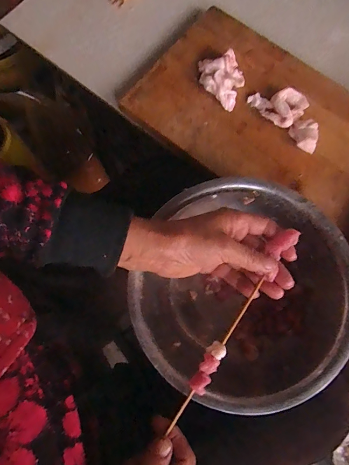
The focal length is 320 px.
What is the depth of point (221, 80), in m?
0.40
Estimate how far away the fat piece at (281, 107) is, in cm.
40.8
